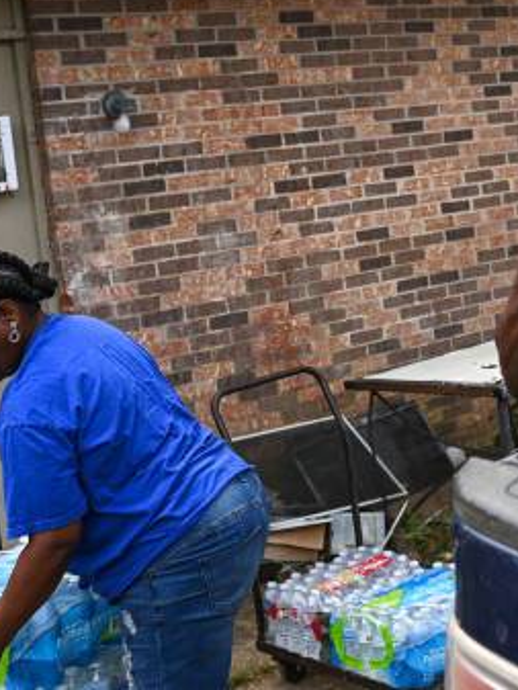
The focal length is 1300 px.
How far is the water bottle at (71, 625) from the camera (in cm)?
343.8
